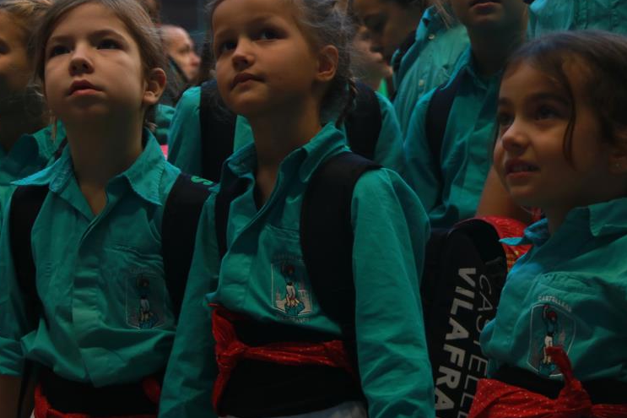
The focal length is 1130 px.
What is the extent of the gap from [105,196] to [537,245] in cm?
101

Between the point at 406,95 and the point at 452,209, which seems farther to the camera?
the point at 406,95

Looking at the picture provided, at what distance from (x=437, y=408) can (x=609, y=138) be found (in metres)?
0.77

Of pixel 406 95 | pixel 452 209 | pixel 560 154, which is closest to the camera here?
pixel 560 154

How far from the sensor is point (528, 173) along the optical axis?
198 cm

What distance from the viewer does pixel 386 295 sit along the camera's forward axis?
6.93ft

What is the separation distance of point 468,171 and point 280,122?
85 cm

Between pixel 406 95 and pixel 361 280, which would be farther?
pixel 406 95

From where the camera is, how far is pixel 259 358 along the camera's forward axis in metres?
2.18

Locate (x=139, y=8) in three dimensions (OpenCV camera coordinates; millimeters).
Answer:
(-426, -490, 2756)

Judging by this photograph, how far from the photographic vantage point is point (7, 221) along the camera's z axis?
2586 mm

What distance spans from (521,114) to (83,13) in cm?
114

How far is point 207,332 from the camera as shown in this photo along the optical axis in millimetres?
2362

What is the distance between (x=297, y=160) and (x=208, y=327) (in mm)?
406

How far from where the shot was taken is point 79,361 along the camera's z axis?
2400 millimetres

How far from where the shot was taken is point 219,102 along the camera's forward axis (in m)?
3.00

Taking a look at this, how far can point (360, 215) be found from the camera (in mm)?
2144

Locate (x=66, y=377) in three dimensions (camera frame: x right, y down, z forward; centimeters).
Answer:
(-52, 36, 240)

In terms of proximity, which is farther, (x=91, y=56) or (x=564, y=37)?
(x=91, y=56)

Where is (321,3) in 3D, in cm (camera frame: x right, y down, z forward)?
(2, -45, 249)

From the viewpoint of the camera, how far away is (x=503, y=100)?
2.07 meters

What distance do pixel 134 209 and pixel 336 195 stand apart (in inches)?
21.6

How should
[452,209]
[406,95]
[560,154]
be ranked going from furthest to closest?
[406,95] → [452,209] → [560,154]
